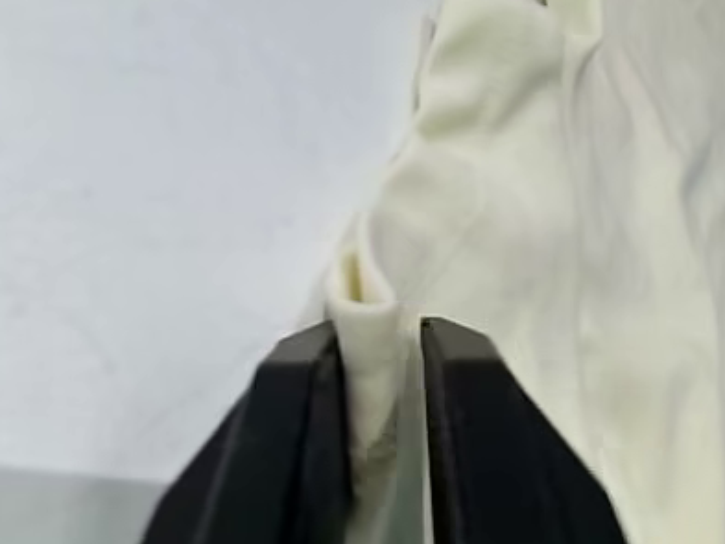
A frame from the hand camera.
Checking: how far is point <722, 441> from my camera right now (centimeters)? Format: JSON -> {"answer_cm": 15.9}
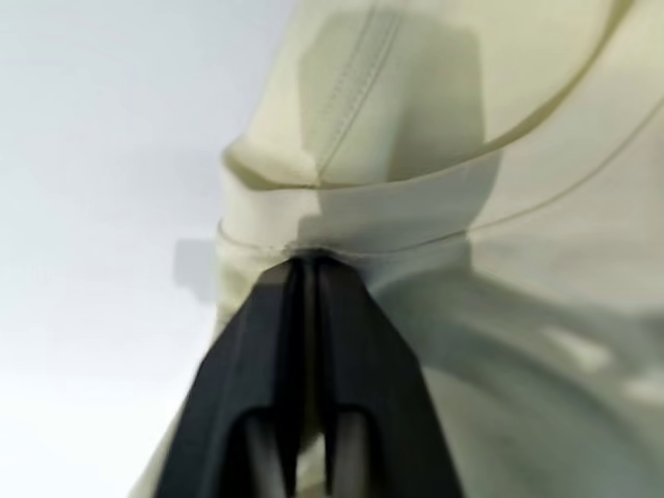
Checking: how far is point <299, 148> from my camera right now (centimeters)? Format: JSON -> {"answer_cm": 8.4}
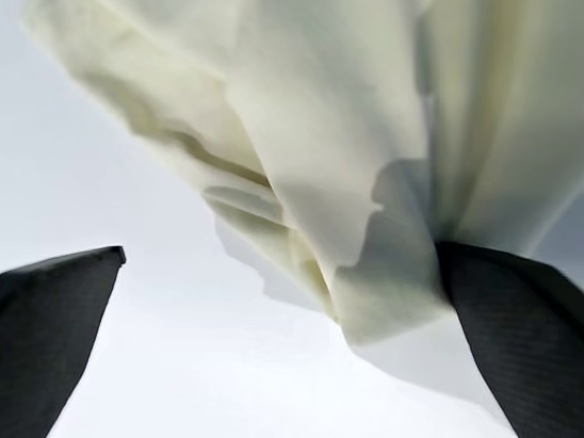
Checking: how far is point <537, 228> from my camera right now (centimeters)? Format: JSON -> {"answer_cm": 7.9}
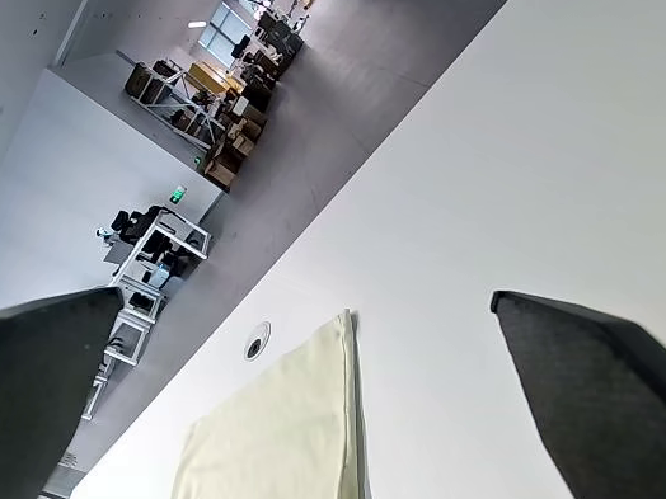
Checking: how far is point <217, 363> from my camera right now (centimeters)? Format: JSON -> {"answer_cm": 57.0}
